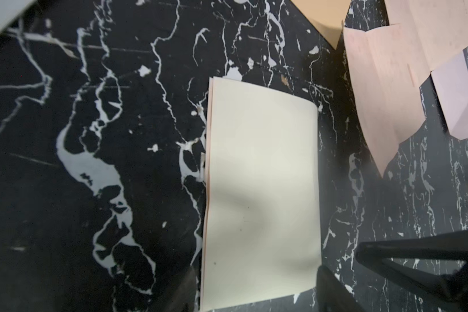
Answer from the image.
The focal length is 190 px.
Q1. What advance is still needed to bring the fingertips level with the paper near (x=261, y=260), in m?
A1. 0.032

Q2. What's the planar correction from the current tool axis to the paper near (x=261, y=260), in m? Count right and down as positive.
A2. 0.003, 0.030

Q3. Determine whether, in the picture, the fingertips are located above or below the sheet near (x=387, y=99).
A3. below

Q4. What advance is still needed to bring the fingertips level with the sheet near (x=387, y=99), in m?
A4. 0.194

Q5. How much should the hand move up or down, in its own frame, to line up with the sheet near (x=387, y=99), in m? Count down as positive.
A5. -0.050

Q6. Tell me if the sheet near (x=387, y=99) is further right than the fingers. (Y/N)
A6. Y

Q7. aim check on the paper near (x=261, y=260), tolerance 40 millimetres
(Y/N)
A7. Y

